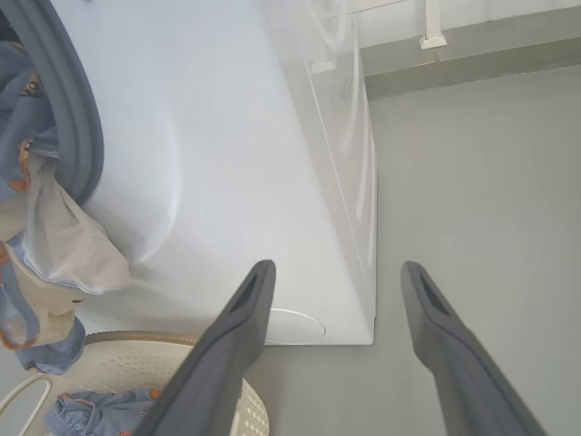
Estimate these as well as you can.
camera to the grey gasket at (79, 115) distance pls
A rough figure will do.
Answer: approx. 10 inches
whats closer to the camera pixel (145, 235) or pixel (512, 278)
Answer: pixel (145, 235)
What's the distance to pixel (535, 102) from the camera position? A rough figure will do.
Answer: approx. 29 inches
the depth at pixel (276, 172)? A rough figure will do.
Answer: approx. 9 inches
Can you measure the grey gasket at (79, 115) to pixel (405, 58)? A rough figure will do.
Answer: approx. 36 inches
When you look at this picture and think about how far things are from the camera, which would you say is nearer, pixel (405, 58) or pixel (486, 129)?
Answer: pixel (486, 129)
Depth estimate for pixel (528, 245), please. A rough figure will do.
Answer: approx. 19 inches
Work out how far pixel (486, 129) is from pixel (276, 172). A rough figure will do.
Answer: approx. 28 inches
